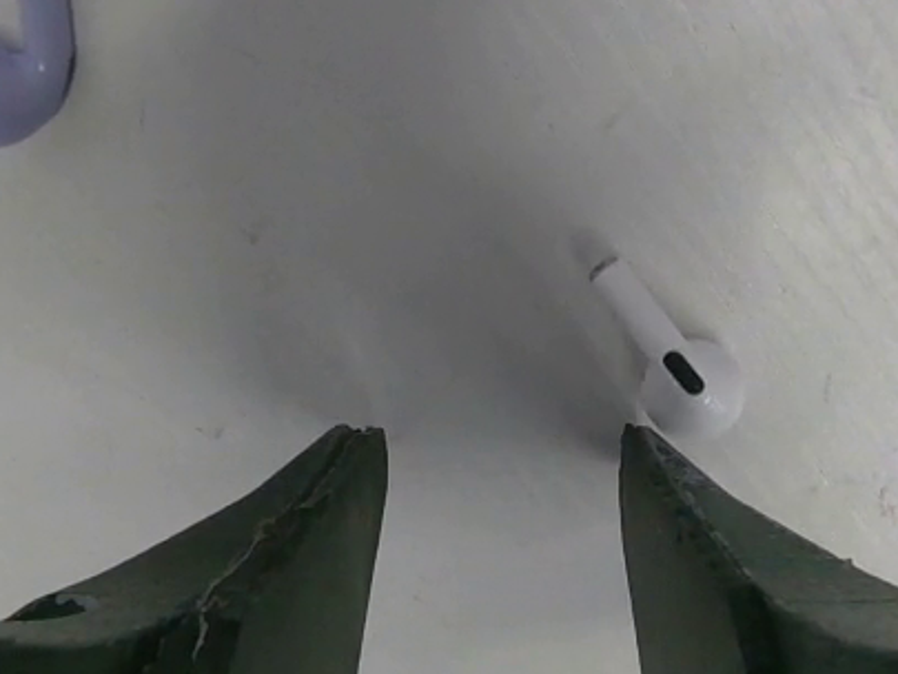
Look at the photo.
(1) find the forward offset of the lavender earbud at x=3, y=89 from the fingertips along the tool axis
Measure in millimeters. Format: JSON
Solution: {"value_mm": 24}
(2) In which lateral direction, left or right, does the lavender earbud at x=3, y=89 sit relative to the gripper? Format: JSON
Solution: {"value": "left"}
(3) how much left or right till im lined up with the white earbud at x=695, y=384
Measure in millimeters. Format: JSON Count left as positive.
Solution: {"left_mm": -32}
